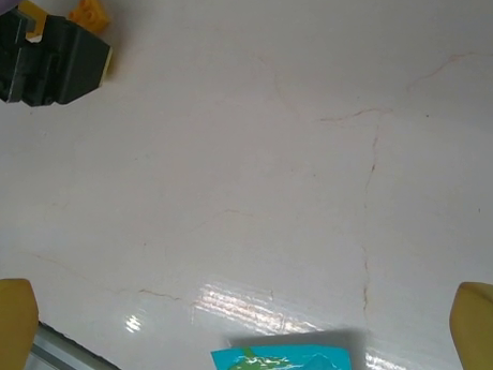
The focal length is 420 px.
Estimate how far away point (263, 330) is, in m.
0.275
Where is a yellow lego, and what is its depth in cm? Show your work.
Pixel: (91, 16)
Opposite edges: (78, 4), (106, 26)
Span in pixels = sqrt((106 - 78)^2 + (26 - 4)^2) = 36 px
Physical span: about 3.0 cm
Depth = focal length * physical span / span in pixels = 420 * 3.0 / 36 = 35.0 cm
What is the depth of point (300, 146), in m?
0.273
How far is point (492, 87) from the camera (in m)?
0.225
